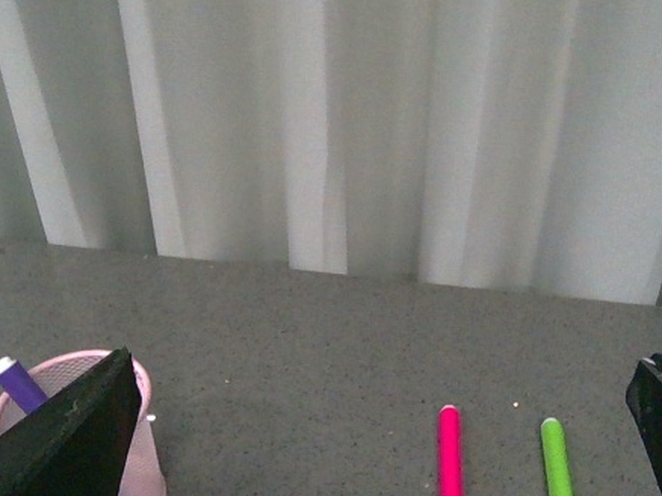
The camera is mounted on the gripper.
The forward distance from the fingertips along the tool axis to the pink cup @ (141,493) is seventeen centimetres.
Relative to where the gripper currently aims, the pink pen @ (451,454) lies eight centimetres right and twenty-eight centimetres down.
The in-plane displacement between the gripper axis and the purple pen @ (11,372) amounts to twenty centimetres left and eighteen centimetres down.
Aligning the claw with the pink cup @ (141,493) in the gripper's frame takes twelve centimetres left and twenty-six centimetres down.
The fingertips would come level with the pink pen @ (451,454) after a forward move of twenty-two centimetres.
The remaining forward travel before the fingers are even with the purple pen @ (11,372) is nineteen centimetres.
